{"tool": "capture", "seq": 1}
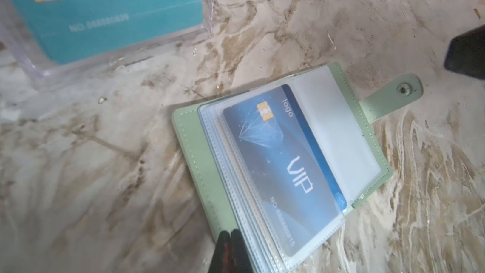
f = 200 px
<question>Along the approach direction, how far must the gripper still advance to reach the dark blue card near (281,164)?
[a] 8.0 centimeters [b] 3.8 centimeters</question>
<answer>[b]</answer>
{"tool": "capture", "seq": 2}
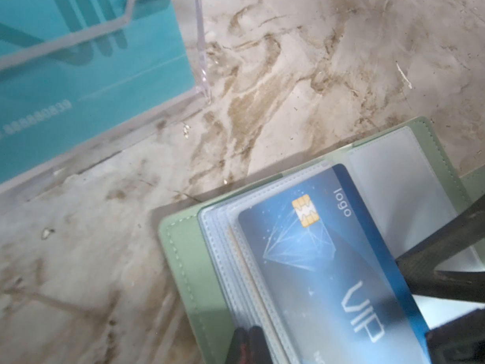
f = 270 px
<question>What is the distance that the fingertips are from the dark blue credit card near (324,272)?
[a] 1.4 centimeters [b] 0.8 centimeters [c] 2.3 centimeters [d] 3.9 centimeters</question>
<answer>[d]</answer>
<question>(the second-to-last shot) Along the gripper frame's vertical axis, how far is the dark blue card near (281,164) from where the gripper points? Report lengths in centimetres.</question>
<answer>Up 1.5 centimeters.</answer>
